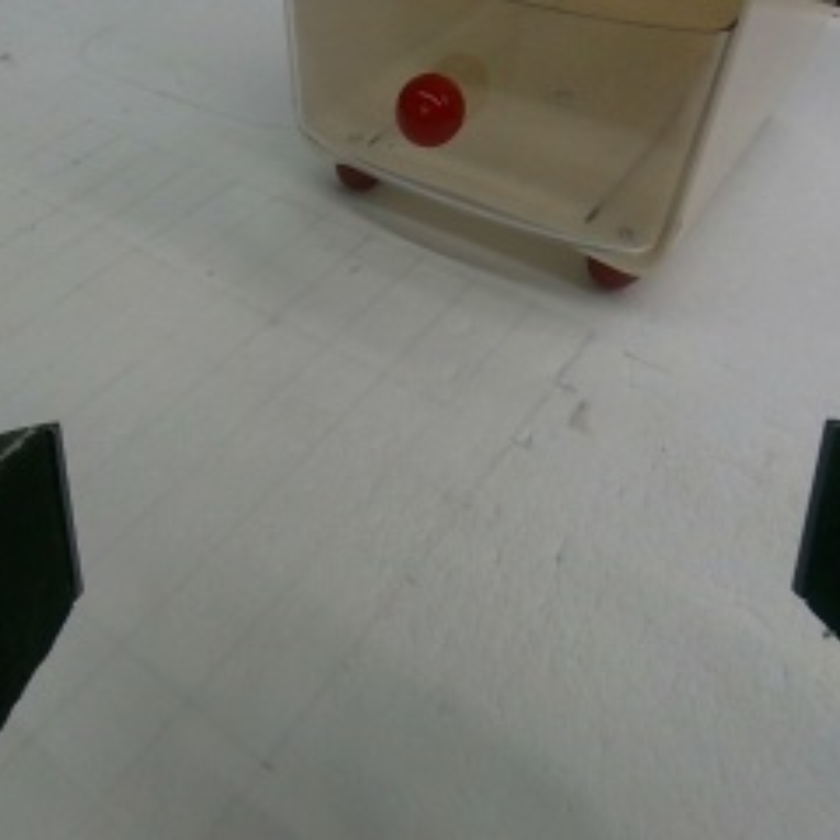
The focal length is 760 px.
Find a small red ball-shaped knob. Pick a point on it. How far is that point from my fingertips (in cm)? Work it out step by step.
Where the fingertips would meet: pixel (412, 463), depth ≈ 11.2 cm
Small red ball-shaped knob: pixel (432, 103), depth ≈ 18.4 cm
Forward = object depth - fingertip depth = 18.4 - 11.2 = 7.2 cm
Right of the fingertips ≈ 1.0 cm
Down from the fingertips ≈ -8.3 cm
Straight-line distance = √(forward² + right² + down²) = √(7.2² + 1.0² + (-8.3)²) = 11.0 cm
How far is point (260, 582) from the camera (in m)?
0.165
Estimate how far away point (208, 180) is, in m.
0.269
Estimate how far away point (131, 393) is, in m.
0.202
